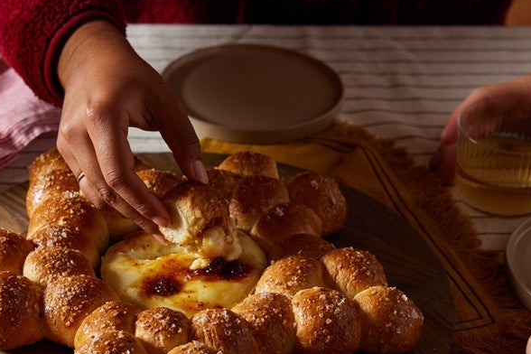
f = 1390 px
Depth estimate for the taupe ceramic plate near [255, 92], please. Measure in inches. 45.7 inches.
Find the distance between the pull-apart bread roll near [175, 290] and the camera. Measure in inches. 35.5 inches.
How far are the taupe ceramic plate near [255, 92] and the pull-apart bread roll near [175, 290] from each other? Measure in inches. 12.1 inches.
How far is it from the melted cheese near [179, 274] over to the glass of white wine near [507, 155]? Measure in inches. 11.0 inches.
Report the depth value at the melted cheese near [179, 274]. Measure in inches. 36.1 inches.
